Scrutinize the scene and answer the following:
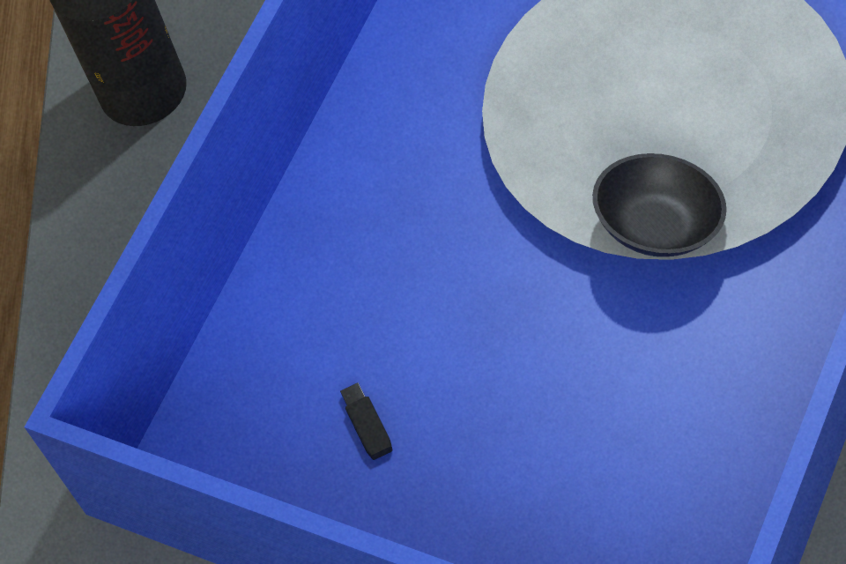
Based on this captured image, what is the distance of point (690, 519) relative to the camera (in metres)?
1.153

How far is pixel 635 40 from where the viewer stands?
1.317 metres

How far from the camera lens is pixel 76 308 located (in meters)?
1.284

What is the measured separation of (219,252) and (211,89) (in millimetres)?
150

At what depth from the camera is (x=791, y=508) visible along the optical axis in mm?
1025

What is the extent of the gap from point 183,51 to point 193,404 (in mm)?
269

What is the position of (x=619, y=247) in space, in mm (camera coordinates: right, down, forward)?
(118, -21, 1229)

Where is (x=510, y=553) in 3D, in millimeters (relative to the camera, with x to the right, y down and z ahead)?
(50, 154, 1158)

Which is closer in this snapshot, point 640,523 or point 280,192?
point 640,523

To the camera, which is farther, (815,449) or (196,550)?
(196,550)

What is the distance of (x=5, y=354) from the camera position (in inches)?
83.94

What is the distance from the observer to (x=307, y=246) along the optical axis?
4.197ft

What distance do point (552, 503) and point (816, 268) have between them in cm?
21.7

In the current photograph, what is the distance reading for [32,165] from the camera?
2.249 m

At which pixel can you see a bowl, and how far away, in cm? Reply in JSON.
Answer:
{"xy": [659, 204], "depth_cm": 124.0}

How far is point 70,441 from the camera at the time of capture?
3.608 ft

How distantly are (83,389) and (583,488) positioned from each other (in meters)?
0.290

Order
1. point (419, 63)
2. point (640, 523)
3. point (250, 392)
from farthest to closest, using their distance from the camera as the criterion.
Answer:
point (419, 63) → point (250, 392) → point (640, 523)
